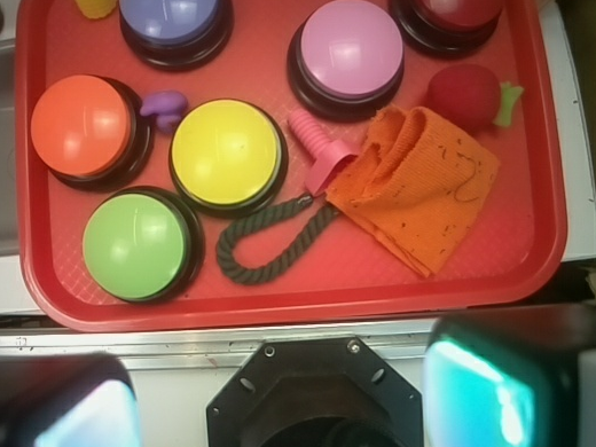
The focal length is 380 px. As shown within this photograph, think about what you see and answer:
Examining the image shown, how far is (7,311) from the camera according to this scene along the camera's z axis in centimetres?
28.2

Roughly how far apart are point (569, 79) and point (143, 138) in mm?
355

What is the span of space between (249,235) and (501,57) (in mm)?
252

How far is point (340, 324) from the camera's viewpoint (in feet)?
0.922

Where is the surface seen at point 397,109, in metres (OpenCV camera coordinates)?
(0.068, -0.078, 0.263)

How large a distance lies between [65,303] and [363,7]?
1.026 ft

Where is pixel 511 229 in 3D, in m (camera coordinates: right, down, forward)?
(0.169, 0.005, 0.299)

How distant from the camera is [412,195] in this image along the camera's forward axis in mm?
256

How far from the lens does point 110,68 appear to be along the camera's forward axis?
29.3 centimetres

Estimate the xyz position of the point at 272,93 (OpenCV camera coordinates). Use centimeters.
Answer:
(-2.0, -10.2, 29.7)

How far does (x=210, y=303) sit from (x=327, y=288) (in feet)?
0.292

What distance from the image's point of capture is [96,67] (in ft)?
0.961

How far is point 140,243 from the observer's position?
0.824 feet

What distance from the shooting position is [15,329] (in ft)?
0.927

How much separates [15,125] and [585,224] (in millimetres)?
471

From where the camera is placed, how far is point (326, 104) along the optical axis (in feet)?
0.928

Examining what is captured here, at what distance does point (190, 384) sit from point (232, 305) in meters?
0.070

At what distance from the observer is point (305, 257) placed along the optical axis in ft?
0.945
